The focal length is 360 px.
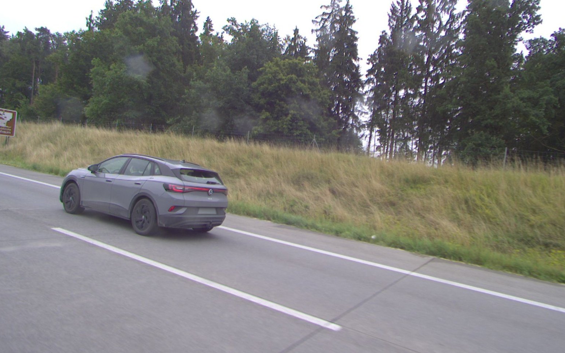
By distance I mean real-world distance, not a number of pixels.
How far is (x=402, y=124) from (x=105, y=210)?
33.1m

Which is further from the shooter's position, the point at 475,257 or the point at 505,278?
the point at 475,257

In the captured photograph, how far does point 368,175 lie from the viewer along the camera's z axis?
17.9 m

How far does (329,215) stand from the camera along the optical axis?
51.2ft

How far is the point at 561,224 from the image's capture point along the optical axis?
12.6 metres

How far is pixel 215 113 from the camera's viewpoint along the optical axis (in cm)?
3122

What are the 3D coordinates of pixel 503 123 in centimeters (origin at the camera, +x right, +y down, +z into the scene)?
(1878, -435, 2957)

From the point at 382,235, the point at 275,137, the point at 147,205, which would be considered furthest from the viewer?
the point at 275,137

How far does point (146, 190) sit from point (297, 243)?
3.71 m

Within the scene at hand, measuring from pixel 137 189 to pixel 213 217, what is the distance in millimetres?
2167

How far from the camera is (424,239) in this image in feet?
36.1

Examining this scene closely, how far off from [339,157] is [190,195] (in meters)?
14.5

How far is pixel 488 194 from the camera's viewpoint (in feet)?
48.7

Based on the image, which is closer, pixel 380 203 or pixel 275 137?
pixel 380 203

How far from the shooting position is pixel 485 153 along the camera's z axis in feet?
97.9

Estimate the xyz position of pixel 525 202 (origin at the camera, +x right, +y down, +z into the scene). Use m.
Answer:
(9.83, 1.03, 14.00)

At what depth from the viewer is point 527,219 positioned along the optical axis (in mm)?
13250

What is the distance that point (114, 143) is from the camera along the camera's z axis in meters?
29.9

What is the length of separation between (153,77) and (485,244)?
1702 inches

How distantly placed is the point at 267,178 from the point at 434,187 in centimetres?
883

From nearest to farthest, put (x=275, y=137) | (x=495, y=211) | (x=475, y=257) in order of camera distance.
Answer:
(x=475, y=257) → (x=495, y=211) → (x=275, y=137)

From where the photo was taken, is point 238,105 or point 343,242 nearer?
point 343,242

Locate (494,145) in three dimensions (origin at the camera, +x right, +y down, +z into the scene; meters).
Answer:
(18.41, -2.63, 30.16)
